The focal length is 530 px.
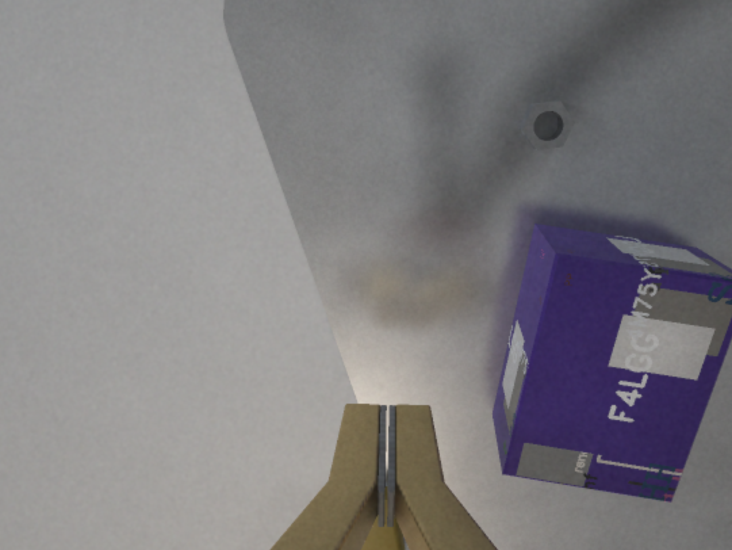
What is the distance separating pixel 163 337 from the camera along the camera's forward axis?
0.648 ft

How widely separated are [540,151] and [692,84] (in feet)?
0.148

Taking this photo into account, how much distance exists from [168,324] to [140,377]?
26mm

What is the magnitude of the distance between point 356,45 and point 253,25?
1.22 inches

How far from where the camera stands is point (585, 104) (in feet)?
0.500

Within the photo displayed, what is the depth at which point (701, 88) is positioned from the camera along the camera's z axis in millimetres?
147

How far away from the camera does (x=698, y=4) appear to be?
14.0cm

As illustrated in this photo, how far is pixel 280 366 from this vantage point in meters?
0.195

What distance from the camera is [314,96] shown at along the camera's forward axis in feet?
0.530

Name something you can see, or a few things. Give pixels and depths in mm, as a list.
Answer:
- box [612,361]: 143 mm

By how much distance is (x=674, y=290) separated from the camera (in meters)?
0.134

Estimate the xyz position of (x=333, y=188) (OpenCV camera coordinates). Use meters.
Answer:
(-0.010, -0.027, 0.170)

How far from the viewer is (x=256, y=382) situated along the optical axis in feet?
0.652

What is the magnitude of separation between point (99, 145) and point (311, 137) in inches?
2.76

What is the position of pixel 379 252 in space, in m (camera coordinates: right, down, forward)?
(0.004, -0.007, 0.176)
